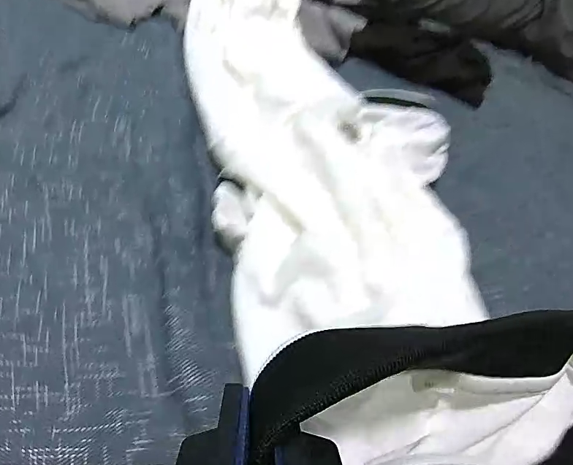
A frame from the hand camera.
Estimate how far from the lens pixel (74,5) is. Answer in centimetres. Looks like 41.0 cm.
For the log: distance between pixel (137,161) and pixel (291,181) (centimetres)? I get 9.3 cm.
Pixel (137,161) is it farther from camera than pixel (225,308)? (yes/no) yes
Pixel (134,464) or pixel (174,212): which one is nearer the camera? The closer one is pixel (134,464).
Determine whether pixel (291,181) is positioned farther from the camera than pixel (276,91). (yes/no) no
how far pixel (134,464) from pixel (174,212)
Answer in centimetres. The distance is about 13.1 cm.
